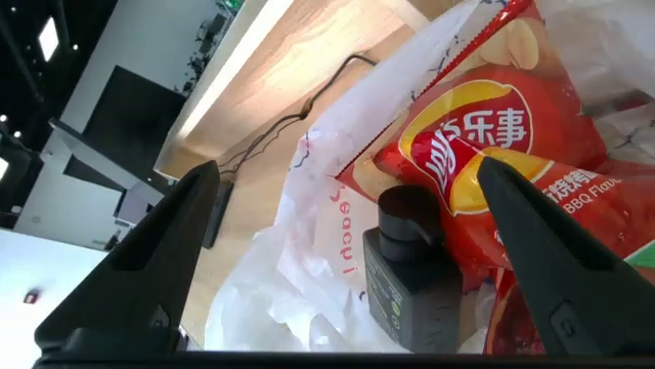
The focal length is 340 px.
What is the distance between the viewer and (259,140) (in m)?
0.79

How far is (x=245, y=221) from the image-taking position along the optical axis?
66.2cm

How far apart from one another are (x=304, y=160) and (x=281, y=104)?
19.43 inches

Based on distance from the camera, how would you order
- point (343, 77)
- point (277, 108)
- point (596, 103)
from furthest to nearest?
point (277, 108) → point (343, 77) → point (596, 103)

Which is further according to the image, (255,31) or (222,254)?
(222,254)

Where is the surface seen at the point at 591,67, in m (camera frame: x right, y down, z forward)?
(0.137, -0.060, 0.170)

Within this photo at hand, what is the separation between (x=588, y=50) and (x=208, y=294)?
69.9 centimetres

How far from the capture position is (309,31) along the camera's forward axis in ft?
1.60

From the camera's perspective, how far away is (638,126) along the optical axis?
169 millimetres

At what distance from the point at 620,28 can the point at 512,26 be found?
4.7cm

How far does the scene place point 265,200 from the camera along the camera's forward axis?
2.019 feet

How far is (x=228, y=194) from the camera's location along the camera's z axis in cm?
83.8

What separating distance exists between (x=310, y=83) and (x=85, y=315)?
1.908 ft

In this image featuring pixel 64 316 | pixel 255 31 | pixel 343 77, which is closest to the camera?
pixel 64 316

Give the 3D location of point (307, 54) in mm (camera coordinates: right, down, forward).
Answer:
(-28, -207, 536)

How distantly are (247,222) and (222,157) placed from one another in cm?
47.5

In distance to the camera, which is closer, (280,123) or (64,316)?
(64,316)

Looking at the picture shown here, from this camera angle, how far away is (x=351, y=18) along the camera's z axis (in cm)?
44.3

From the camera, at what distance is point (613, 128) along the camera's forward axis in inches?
7.06

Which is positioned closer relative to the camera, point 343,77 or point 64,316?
point 64,316

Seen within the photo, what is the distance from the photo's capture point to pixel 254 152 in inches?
31.03

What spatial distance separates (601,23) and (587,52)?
0.54 inches

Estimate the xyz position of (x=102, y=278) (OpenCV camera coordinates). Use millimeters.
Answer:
(-49, 21, 73)
